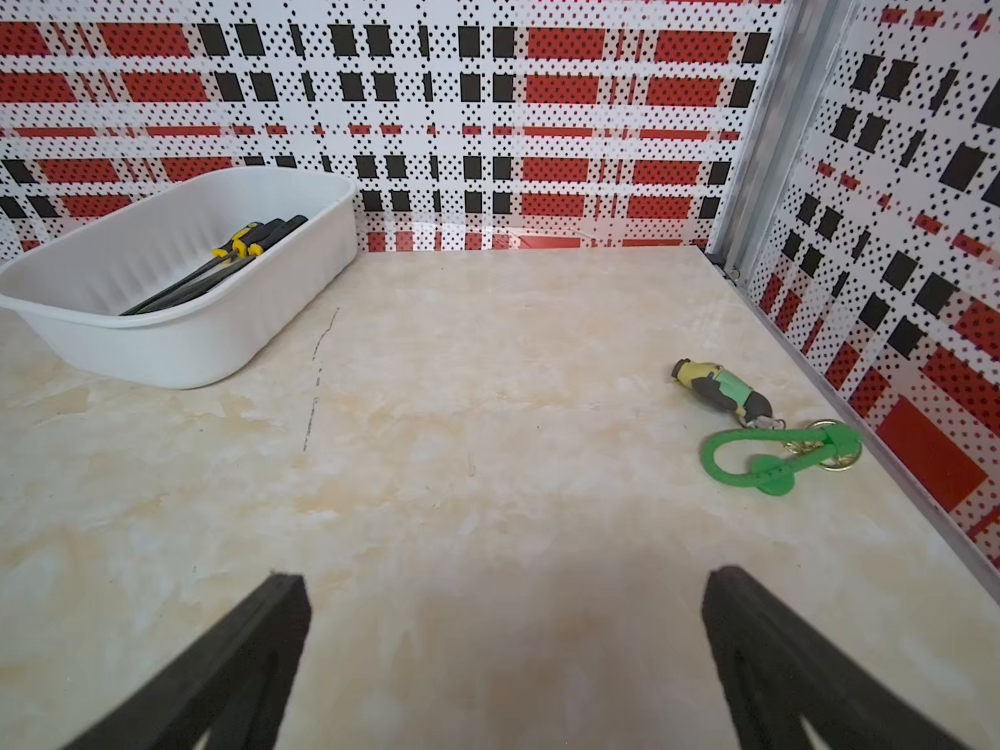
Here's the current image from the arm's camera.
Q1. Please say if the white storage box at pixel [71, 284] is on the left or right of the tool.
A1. left

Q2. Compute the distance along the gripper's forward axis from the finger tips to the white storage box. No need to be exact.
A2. 25 cm

